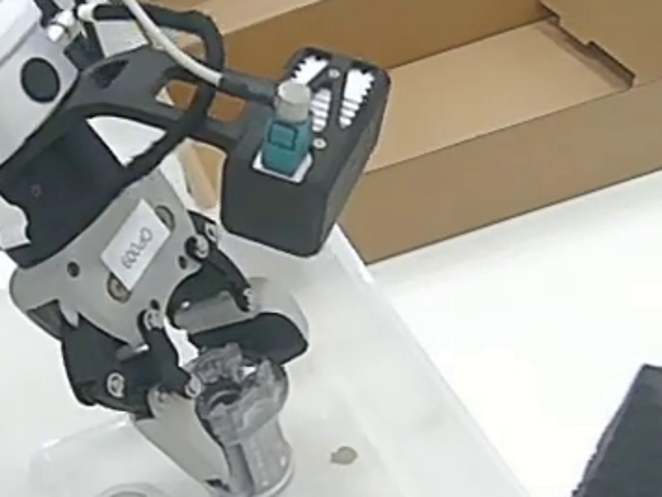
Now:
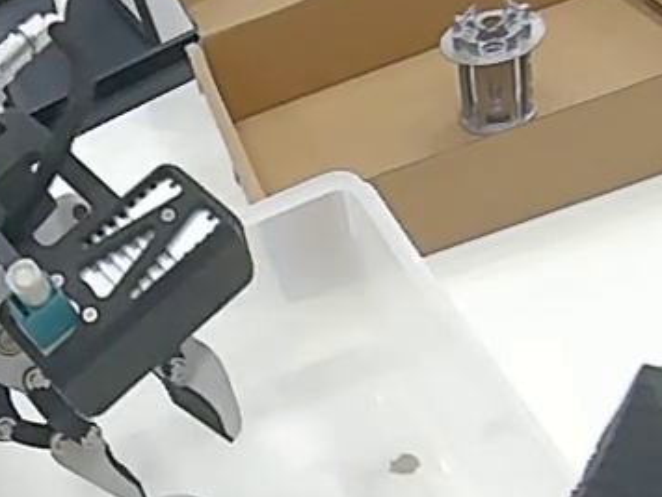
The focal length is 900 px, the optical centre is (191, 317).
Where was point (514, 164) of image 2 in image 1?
[442, 183]
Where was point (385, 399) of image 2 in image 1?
[326, 397]
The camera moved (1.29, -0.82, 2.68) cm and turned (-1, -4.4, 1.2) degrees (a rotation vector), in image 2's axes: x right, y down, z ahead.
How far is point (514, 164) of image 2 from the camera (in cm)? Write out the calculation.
Match in image 1: (442, 183)
Lens distortion: small
Without the rotation = (442, 183) rotated by (1, 4.4, -1.2) degrees = (516, 157)
Shift in y = 157 - 164 = -7 px, too small to triangulate
Depth by eye ≈ 45.5 cm
